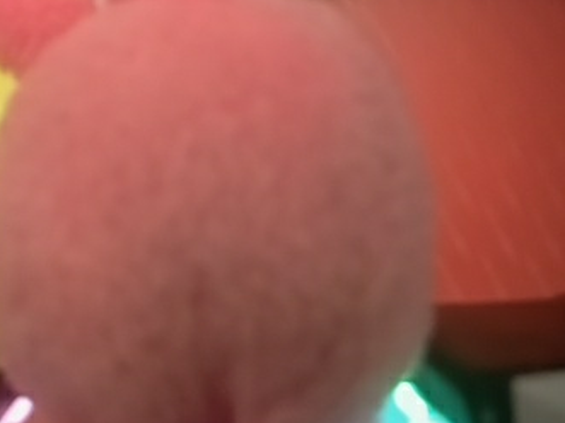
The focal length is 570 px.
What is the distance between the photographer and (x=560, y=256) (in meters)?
0.137

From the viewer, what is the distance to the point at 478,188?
134 millimetres

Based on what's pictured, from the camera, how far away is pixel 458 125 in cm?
13.2

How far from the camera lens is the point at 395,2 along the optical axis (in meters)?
0.129

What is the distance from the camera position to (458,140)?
133 millimetres

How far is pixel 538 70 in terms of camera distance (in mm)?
133

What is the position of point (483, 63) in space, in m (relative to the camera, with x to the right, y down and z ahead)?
(0.046, -0.033, 0.132)

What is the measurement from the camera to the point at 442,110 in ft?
0.432

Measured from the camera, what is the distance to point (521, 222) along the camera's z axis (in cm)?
13.5

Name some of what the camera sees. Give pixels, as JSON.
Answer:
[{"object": "pink bunny", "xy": [200, 220]}]
